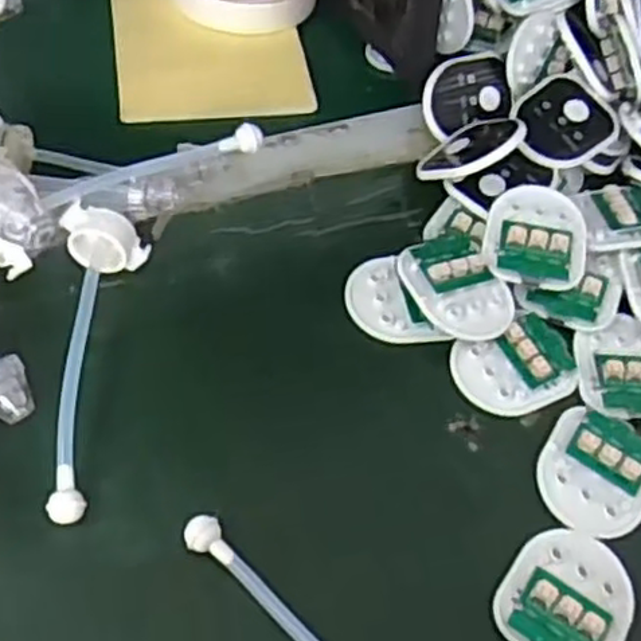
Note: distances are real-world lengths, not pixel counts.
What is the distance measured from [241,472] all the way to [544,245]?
182mm

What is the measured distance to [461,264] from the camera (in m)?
0.42

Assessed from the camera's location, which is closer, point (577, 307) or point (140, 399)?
point (140, 399)

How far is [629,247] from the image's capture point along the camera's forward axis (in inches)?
17.39

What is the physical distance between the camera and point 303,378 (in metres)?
0.40

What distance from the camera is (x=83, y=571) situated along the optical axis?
0.34 m

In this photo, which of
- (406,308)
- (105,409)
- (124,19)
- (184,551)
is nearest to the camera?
(184,551)

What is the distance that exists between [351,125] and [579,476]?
8.89 inches

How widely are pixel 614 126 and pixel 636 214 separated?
0.06m

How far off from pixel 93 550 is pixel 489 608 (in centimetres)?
15.8

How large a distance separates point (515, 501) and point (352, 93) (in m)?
0.26

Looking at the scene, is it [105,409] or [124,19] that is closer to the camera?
[105,409]

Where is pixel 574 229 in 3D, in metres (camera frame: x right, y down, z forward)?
(0.126, -0.045, 0.437)

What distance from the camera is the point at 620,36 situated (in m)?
0.48

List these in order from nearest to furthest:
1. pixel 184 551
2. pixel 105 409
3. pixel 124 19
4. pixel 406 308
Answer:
pixel 184 551, pixel 105 409, pixel 406 308, pixel 124 19

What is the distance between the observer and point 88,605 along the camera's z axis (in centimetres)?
33.3

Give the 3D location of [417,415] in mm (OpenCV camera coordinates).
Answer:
(44, 43, 401)

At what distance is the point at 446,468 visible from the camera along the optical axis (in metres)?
0.39

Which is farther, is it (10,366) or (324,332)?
(324,332)

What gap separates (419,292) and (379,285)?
2.3 cm

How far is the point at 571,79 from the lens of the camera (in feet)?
1.58

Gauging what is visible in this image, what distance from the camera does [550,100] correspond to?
47.1 cm

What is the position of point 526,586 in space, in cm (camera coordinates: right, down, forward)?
(8.2, 10.6, 35.5)
